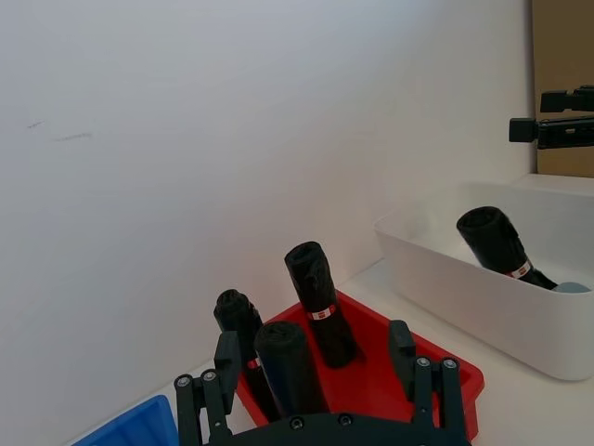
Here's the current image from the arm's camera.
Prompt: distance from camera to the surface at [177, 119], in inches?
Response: Its depth is about 18.2 inches.

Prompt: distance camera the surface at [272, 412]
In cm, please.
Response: It's about 39.0 centimetres away.

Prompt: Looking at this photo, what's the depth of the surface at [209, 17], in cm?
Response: Maybe 46.0 centimetres.

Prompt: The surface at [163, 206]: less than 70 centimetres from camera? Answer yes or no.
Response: Yes.

